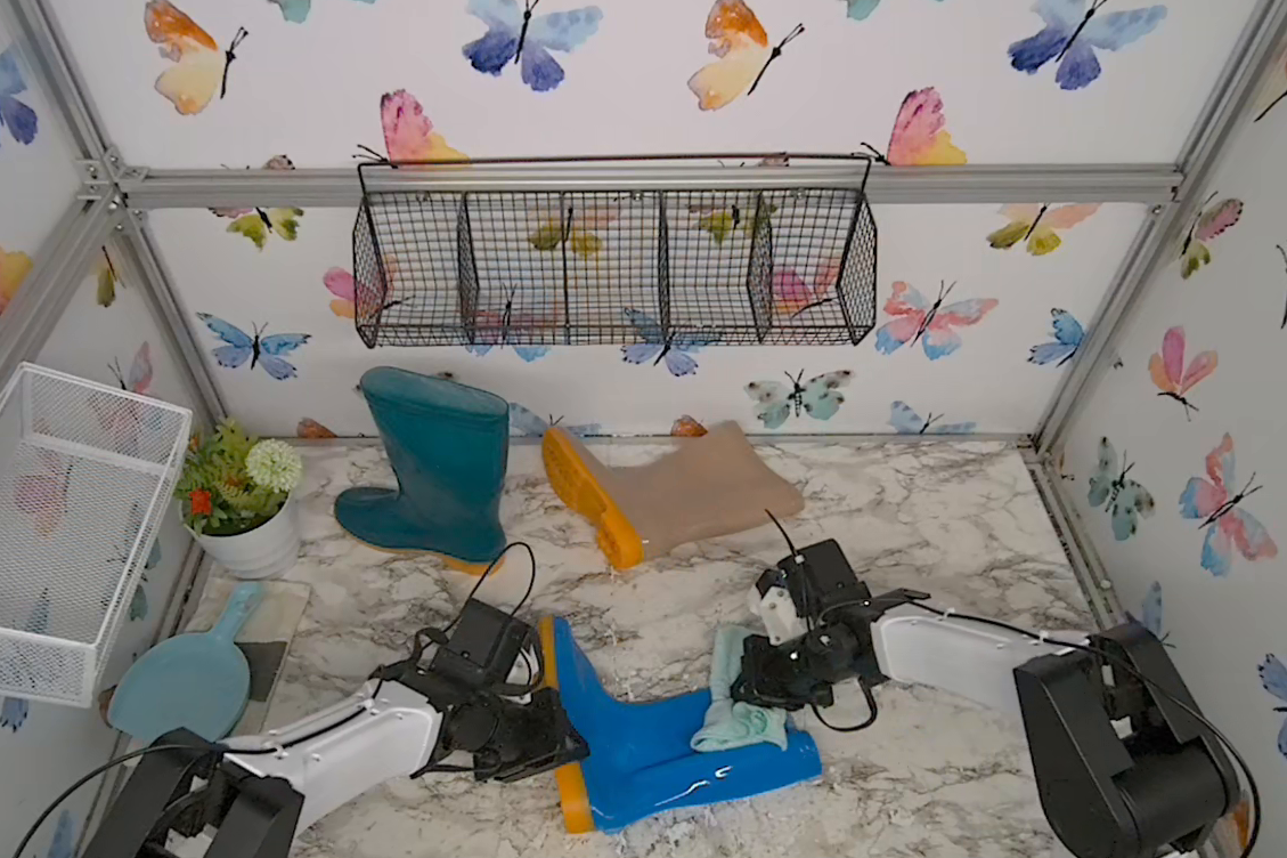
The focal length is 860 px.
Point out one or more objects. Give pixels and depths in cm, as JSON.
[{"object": "potted plant white pot", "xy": [265, 547], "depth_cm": 102.0}, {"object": "beige rubber boot", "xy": [721, 477], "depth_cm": 118.1}]
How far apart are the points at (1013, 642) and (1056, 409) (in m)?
0.765
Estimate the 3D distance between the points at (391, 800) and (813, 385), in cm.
77.2
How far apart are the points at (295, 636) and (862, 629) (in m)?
0.662
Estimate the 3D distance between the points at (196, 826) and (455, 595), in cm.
58.2
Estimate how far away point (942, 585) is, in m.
1.075
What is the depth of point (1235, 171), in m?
0.917
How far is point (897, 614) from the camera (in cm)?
70.2
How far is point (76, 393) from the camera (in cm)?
77.2
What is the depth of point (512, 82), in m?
0.890
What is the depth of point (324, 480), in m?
1.189
